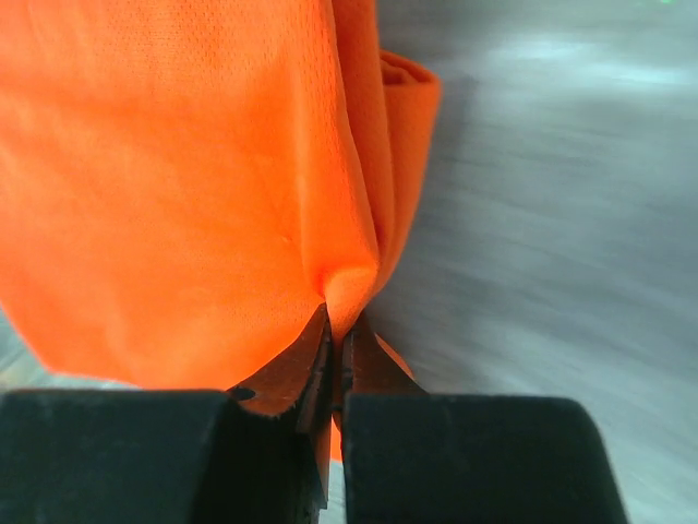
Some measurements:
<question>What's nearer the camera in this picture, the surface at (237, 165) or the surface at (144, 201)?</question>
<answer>surface at (237, 165)</answer>
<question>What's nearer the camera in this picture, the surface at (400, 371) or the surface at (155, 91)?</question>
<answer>surface at (400, 371)</answer>
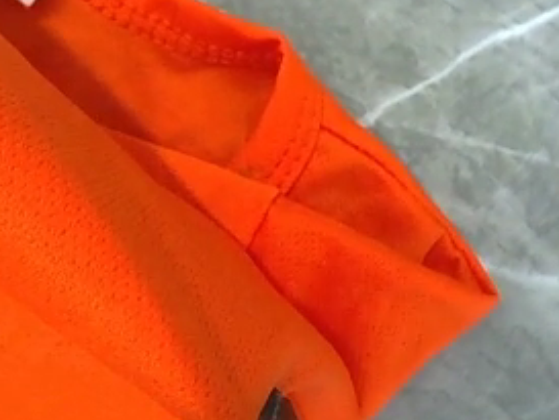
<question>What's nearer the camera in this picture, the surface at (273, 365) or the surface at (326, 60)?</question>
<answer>surface at (273, 365)</answer>
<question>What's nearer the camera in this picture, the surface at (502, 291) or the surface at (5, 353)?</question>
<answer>surface at (5, 353)</answer>
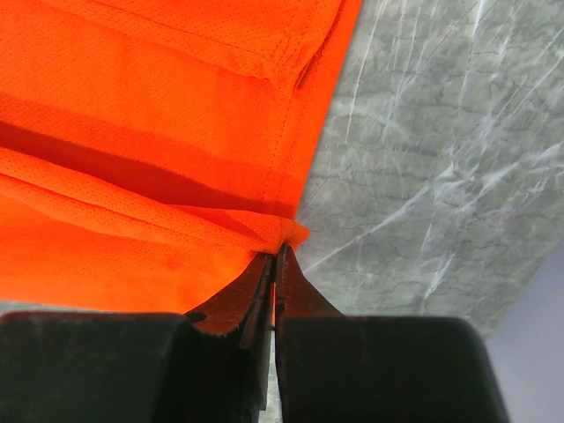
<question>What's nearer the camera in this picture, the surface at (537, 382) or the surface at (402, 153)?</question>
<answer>surface at (402, 153)</answer>
